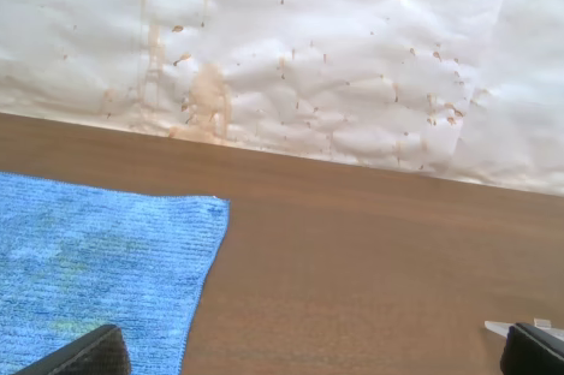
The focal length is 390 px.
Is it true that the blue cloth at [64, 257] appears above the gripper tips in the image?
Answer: Yes.
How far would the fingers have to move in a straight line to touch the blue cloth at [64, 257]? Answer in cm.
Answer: About 32.2 cm.
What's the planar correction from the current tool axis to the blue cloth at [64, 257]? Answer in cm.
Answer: 22.5 cm left, 11.9 cm down.
